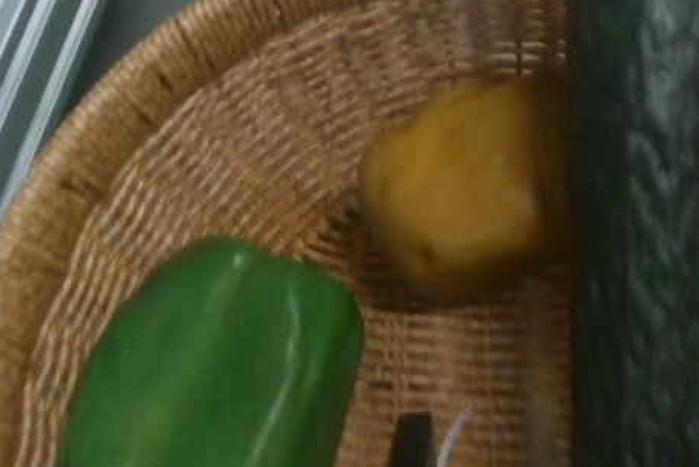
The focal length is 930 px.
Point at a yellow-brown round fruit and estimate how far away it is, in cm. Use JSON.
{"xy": [458, 193], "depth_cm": 26.1}
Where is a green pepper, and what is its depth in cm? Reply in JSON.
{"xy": [219, 384], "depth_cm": 24.1}
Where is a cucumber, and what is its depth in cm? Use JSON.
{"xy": [642, 245], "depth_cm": 21.0}
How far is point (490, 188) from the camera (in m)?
0.261
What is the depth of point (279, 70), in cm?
29.3
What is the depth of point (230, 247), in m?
0.260
